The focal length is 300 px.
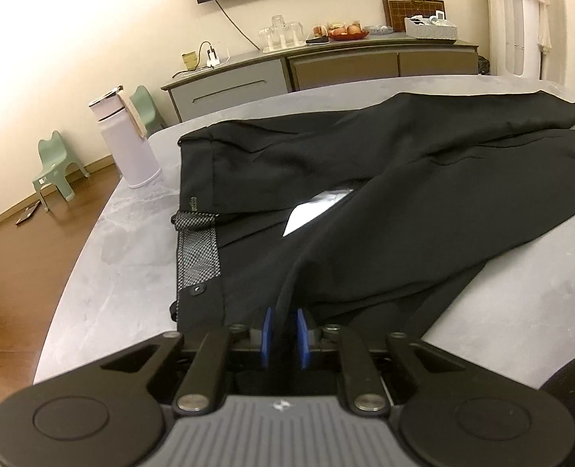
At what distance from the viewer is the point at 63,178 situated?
5.262ft

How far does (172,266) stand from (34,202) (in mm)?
2559

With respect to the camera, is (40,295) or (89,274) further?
(40,295)

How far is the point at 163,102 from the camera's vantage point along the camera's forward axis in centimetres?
162.9

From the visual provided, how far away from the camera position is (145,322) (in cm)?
24.2

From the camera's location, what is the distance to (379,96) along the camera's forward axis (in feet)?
1.701

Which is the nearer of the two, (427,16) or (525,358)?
(525,358)

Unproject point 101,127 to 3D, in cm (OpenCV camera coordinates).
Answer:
(-27.6, -16.2, 36.1)

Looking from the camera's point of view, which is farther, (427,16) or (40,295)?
(427,16)

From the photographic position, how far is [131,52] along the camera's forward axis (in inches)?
54.27

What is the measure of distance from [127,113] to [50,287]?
3.852ft

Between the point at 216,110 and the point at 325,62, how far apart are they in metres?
0.608

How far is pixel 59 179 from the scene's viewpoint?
157.2 cm

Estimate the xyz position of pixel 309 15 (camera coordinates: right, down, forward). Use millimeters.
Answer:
(131, -1272, 1387)

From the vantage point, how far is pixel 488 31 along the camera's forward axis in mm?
1349

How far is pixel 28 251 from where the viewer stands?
1349 millimetres

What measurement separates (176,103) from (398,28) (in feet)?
4.549
